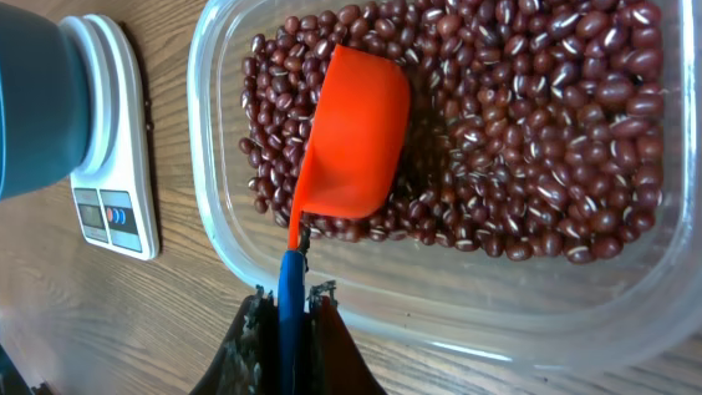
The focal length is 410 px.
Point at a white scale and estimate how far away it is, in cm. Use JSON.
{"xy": [110, 181], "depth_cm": 36.0}
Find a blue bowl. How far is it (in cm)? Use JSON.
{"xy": [24, 77], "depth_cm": 28.1}
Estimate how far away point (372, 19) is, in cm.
14.6
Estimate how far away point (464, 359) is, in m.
0.173
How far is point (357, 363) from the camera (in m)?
0.063
